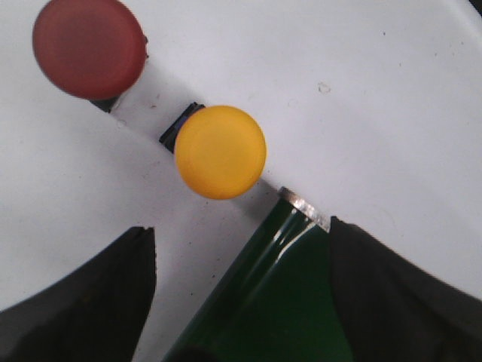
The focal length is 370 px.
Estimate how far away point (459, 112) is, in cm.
27.4
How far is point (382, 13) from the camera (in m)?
0.25
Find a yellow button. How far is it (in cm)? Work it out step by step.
Location: (220, 151)
Opposite edges: (220, 105), (220, 198)
Apparent size = 198 − 105 = 93 px
Actual size ≈ 3.9 cm
Depth = focal length × actual size / apparent size = 370 × 3.9 / 93 = 15.5 cm
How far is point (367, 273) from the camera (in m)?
0.10
